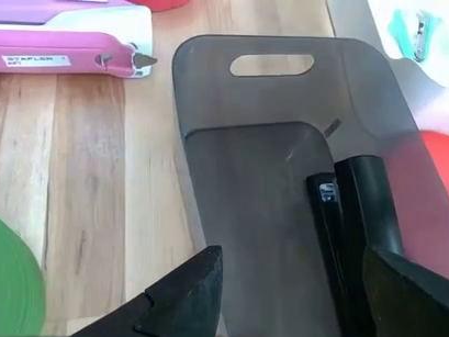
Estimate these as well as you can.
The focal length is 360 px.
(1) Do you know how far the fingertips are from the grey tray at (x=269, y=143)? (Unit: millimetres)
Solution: 176
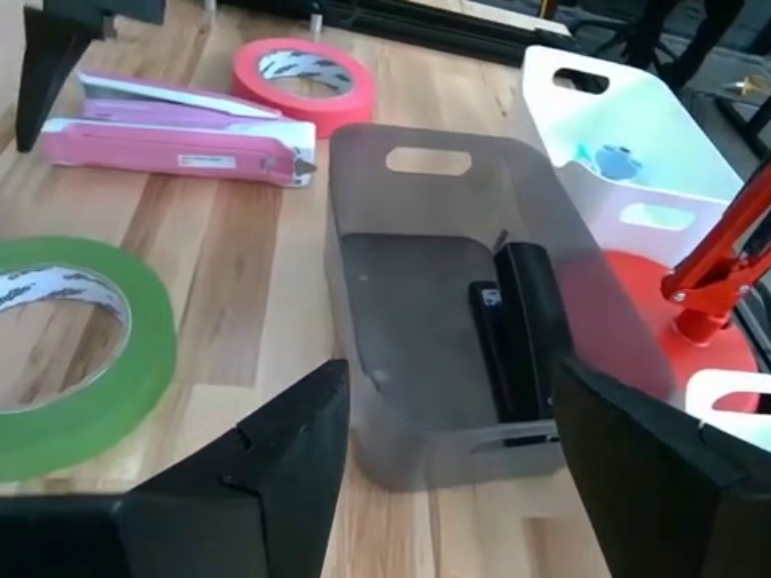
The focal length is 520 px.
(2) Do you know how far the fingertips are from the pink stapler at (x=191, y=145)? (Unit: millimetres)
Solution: 300
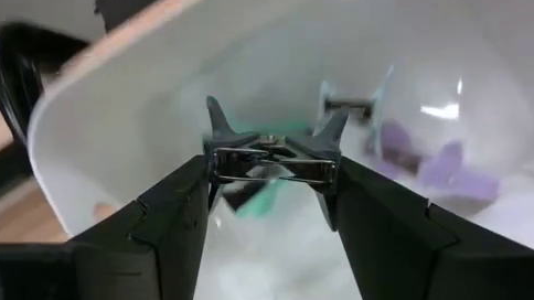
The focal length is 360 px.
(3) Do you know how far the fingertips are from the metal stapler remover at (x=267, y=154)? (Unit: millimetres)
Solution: 15
